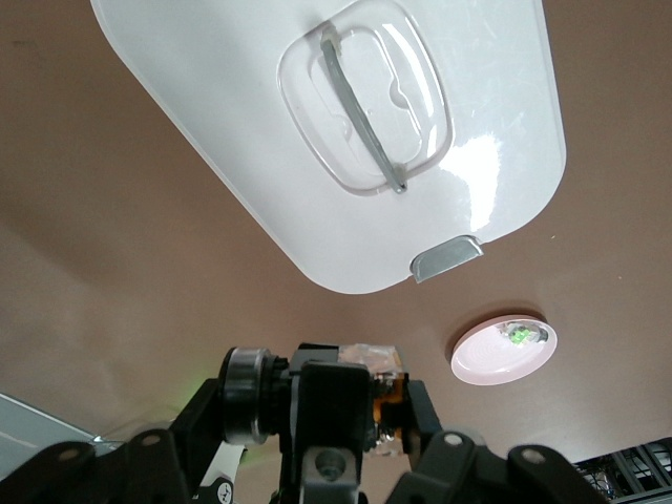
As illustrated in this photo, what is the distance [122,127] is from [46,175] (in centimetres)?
11.1

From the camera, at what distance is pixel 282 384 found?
140 millimetres

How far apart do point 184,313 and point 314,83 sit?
44.9cm

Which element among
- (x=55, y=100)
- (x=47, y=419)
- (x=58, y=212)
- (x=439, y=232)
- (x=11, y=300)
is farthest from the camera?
(x=47, y=419)

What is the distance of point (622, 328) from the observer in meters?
0.724

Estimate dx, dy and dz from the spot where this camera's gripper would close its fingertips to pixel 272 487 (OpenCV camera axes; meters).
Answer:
(-0.161, 0.529, 0.868)

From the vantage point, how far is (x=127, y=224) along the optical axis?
0.496 metres

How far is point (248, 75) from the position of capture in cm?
25.4

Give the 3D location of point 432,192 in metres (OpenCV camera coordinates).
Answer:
(0.073, -0.050, 0.320)

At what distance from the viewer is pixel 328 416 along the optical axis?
13.2 centimetres

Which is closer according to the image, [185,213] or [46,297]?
[185,213]

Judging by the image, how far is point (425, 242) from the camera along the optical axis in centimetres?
35.1

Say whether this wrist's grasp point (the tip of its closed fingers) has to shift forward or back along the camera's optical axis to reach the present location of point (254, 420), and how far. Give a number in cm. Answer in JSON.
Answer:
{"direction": "back", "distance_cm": 2.7}

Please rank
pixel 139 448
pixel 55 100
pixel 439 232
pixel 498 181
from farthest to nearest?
pixel 55 100, pixel 439 232, pixel 498 181, pixel 139 448

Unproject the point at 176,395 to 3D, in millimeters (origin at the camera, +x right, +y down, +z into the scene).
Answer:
(-296, 253, 738)

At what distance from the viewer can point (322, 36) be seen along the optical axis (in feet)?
0.783

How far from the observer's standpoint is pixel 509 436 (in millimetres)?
967

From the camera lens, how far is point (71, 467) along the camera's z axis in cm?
9.8

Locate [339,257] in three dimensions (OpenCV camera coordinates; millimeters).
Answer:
(0, 1, 357)

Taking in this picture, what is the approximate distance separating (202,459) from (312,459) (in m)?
0.036

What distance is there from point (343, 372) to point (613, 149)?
509 mm

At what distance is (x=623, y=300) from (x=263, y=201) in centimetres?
65.2

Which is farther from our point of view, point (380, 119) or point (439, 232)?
point (439, 232)

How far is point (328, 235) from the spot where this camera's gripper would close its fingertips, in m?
0.193

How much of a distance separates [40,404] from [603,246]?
3.176ft

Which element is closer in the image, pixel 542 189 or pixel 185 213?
pixel 542 189

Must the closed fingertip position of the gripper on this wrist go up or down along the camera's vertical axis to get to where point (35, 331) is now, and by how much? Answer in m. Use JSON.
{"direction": "down", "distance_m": 0.049}
